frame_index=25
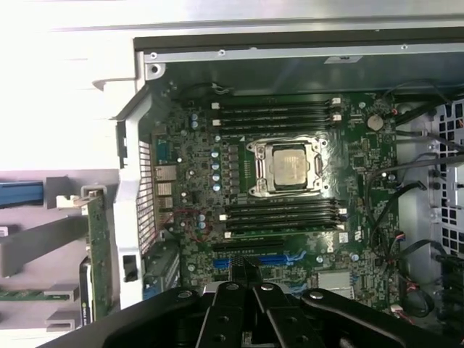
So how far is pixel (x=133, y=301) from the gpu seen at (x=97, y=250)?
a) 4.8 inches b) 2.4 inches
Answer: a
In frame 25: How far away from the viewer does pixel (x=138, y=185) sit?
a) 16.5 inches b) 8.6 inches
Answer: b
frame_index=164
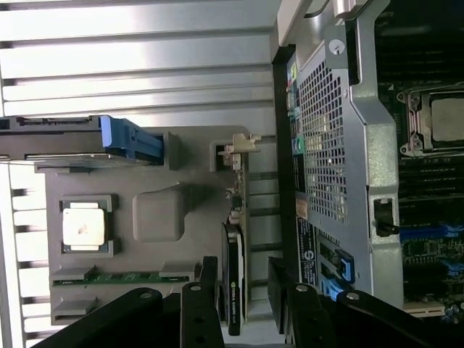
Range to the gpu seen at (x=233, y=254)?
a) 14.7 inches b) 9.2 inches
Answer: b
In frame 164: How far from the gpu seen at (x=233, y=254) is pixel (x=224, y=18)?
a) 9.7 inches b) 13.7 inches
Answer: a
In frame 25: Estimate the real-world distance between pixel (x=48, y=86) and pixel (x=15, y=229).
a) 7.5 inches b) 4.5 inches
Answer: a
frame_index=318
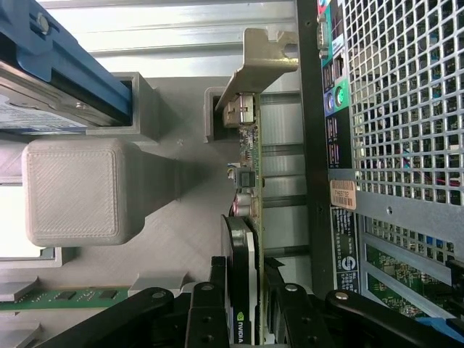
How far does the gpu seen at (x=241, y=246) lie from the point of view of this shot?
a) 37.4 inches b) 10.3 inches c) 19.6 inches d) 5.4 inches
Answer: d
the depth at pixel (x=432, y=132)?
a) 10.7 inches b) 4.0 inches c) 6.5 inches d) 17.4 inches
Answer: b
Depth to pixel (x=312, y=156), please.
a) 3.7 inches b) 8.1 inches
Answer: b
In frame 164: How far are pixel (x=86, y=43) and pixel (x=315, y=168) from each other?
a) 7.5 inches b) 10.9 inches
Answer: b
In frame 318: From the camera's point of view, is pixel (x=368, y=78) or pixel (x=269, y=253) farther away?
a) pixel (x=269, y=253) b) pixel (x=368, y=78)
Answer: a
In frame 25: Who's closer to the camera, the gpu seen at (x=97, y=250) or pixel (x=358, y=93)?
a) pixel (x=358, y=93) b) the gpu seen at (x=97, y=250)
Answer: b
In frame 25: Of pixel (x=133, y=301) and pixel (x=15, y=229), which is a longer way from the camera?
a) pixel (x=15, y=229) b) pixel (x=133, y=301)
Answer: a
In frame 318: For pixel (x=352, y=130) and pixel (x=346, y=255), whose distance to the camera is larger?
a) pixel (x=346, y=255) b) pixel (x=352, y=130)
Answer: a
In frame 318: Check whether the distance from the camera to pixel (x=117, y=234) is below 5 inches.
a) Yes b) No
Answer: a
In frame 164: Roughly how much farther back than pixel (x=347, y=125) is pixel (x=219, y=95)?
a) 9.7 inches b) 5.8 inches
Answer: b
